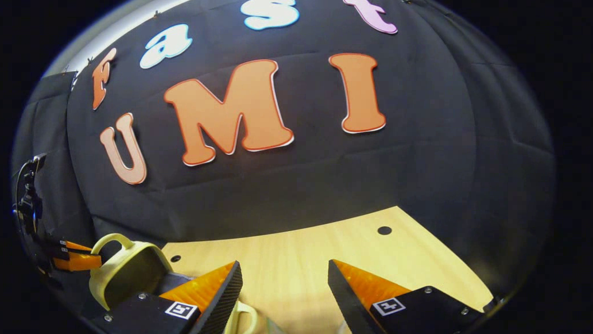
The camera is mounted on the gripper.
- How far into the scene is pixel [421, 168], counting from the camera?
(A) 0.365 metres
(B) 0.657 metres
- B
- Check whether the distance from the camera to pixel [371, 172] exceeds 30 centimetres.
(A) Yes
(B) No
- A
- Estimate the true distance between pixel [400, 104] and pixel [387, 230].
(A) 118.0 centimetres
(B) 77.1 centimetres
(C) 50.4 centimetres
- C
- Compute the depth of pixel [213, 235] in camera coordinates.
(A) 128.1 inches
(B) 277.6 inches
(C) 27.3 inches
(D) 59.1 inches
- C
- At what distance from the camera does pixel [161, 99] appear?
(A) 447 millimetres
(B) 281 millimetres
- A
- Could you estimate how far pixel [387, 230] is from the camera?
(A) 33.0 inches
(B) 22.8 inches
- B
